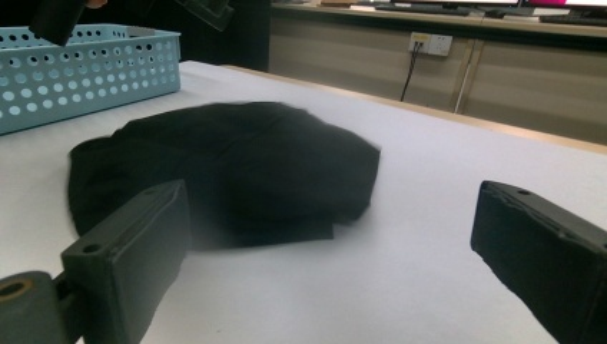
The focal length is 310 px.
From the viewpoint of this photo, pixel x=567, y=195 is 10.8 in away.
The depth of pixel x=289, y=242 exceeds that of pixel x=287, y=318 by 1.9 in.
Measured point to point, pixel x=567, y=195 and pixel x=514, y=151 are 3.5 in apart.
Going straight from pixel x=287, y=318 to pixel x=289, y=242 covers 2.2 in.
In this image, the depth of pixel x=500, y=327 is roughly 6.5 in.
